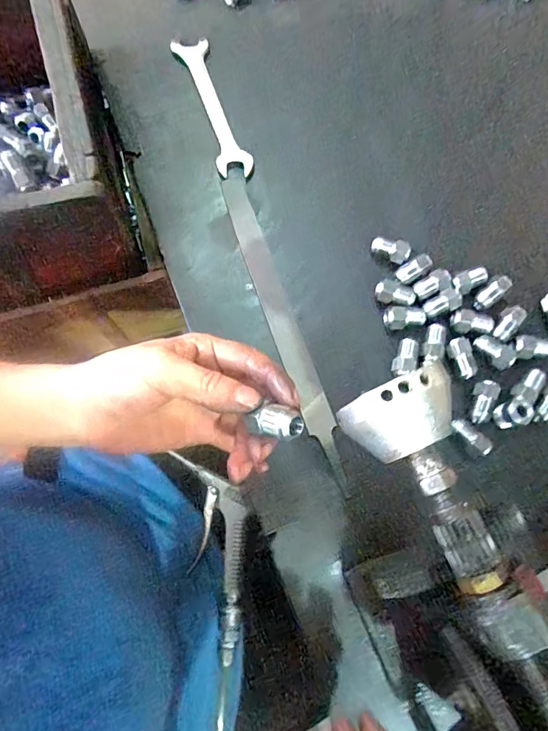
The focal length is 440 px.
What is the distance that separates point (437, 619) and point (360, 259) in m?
0.288

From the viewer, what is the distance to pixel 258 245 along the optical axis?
399 millimetres

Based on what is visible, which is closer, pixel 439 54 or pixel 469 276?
pixel 469 276

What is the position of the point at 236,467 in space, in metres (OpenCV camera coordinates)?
(-0.021, 0.056, 0.241)

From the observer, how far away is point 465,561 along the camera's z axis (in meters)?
0.184

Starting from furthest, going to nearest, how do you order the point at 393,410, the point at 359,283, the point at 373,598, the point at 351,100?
1. the point at 351,100
2. the point at 359,283
3. the point at 373,598
4. the point at 393,410

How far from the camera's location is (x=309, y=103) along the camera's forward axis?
0.437 meters

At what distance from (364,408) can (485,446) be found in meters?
0.205

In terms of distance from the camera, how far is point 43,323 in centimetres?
46.5

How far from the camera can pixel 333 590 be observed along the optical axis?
0.331 metres

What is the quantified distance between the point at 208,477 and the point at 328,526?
16.9 cm

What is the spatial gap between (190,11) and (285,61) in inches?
4.88

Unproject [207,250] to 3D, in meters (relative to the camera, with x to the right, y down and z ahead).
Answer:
(-0.061, -0.106, 0.402)

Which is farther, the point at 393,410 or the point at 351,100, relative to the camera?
the point at 351,100

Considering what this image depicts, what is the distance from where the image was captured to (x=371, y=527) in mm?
333

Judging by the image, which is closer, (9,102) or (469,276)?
(469,276)

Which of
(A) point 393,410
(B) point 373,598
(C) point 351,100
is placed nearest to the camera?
(A) point 393,410

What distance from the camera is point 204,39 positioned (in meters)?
0.463

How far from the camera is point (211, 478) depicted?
46.9 centimetres

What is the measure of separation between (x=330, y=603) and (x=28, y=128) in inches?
20.34

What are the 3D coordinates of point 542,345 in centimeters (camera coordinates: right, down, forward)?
(22.5, -1.6, 36.8)

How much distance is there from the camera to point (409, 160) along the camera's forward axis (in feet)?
1.363

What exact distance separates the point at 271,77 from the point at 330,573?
1.526 feet
